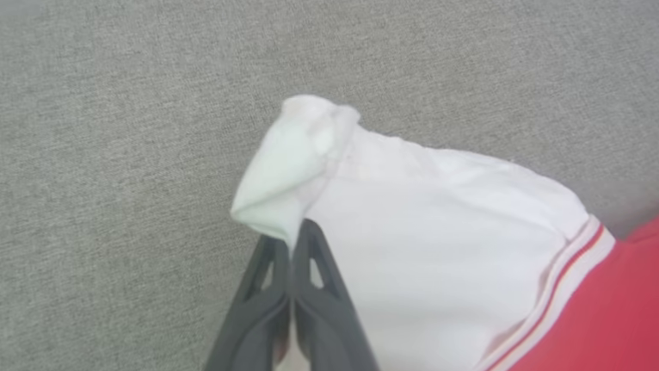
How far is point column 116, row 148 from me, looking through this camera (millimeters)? Around 196 millimetres
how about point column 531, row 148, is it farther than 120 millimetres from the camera Yes
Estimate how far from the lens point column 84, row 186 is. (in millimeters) Around 187 millimetres
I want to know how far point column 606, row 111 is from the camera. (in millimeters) Around 246 millimetres
